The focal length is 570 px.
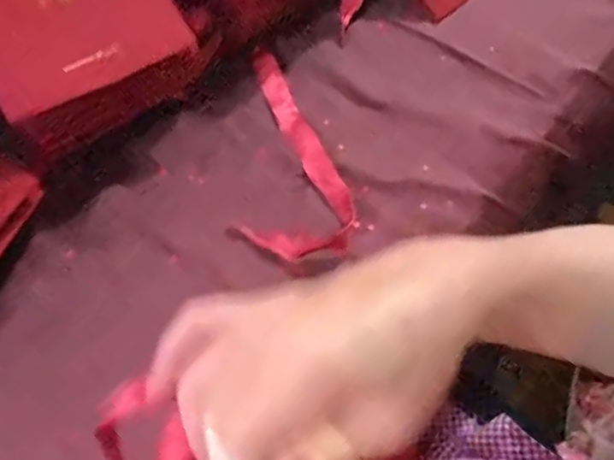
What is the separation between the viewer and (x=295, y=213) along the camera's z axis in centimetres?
42.6

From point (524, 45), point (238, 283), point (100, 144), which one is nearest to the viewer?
point (238, 283)

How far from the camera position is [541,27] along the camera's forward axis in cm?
52.1

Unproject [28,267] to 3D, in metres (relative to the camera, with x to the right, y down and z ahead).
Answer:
(-0.199, 0.027, 0.407)

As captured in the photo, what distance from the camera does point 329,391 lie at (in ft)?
0.622

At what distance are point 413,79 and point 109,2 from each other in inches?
9.86

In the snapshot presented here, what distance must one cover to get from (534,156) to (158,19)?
1.022ft

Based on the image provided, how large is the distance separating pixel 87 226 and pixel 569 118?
0.396 metres

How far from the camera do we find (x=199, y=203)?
42.5cm

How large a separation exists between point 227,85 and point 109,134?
0.105 metres

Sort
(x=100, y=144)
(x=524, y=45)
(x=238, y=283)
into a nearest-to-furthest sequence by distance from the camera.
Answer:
(x=238, y=283) < (x=100, y=144) < (x=524, y=45)

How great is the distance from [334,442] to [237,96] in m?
0.340

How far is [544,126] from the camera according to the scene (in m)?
0.469

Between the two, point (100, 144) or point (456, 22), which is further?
point (456, 22)

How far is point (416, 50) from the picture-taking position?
509 millimetres

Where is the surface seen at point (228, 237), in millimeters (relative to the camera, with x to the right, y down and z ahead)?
(-57, 5, 414)

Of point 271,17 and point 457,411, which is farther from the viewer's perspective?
point 457,411

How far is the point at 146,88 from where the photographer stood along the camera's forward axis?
0.463 m

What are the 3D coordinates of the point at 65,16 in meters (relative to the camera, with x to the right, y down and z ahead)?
(-0.174, -0.154, 0.411)

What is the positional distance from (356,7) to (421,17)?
0.061 meters

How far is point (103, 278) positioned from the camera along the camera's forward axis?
40.2 cm

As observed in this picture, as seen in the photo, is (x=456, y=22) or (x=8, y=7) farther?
(x=456, y=22)

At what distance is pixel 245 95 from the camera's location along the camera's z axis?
0.478 metres
